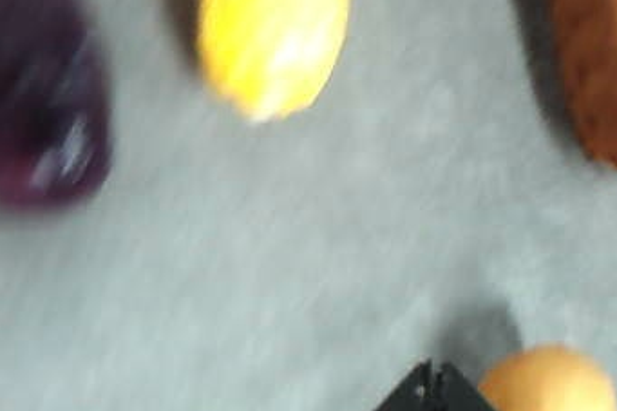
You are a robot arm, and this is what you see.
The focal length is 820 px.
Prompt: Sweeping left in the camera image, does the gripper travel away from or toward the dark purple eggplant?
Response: toward

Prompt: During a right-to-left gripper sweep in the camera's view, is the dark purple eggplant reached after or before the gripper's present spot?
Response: after

